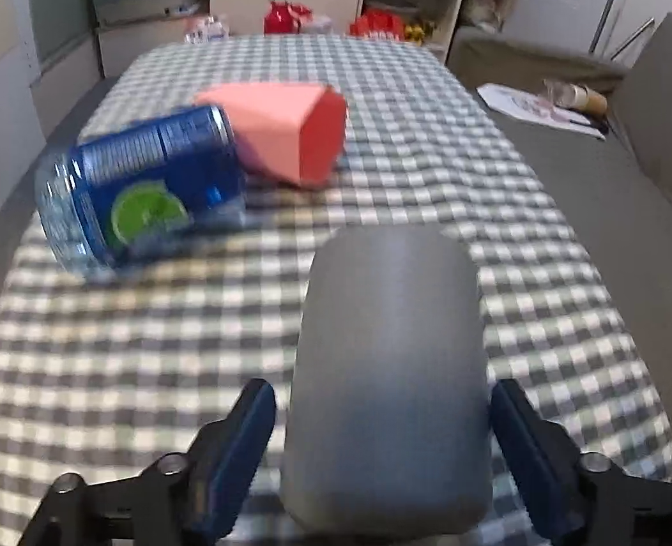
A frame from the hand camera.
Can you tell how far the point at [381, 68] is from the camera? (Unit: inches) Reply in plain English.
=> The point at [381, 68] lies at roughly 16.1 inches from the camera.
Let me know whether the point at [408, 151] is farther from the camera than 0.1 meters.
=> Yes
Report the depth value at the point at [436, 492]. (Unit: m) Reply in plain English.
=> Seen from the camera, the point at [436, 492] lies at a depth of 0.086 meters.
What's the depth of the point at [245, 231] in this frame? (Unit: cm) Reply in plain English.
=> Along the camera's viewing axis, the point at [245, 231] is 23.0 centimeters out.
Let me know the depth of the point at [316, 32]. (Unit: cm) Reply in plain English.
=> The distance between the lens and the point at [316, 32] is 141.2 centimeters.
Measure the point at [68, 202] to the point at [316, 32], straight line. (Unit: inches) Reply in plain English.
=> The real-world distance between the point at [68, 202] and the point at [316, 32] is approximately 62.1 inches.
